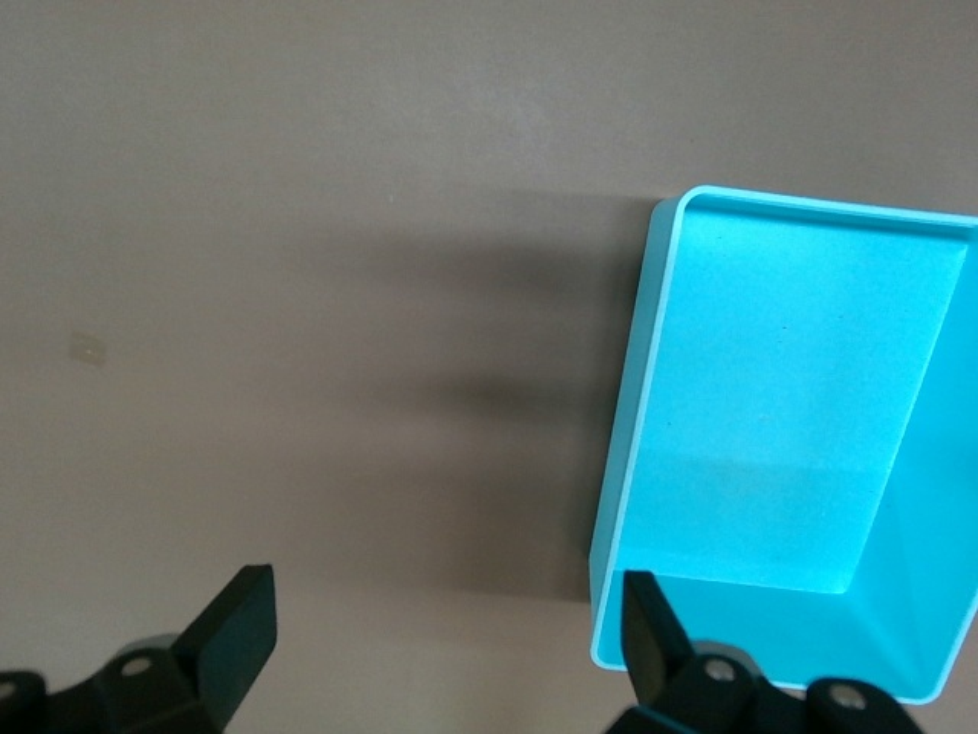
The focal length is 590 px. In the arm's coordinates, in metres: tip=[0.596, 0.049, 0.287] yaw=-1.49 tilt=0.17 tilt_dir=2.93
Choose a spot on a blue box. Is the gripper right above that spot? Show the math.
Blue box: pixel (792, 470)
Going straight down, the gripper lands at: (492, 344)
Error right in the picture ≈ 0.235 m
Error up in the picture ≈ -0.101 m
Picture right, in the arm's axes = (cos(yaw), sin(yaw)) = (cos(-1.49), sin(-1.49)) = (0.081, -0.997)
Picture up, in the arm's axes = (-sin(yaw), cos(yaw)) = (0.997, 0.081)
Move = error right × picture right + error up × picture up = 0.235 × (0.081, -0.997) + (-0.101) × (0.997, 0.081) = (-0.082, -0.242) m
Target = tip + move = (0.596, 0.049) + (-0.082, -0.242) = (0.514, -0.193) m
Length of the move = √((-0.082)² + (-0.242)²) = 0.256 m
Lined up (within 0.02 m)? 0.256 ≥ 0.02, so no
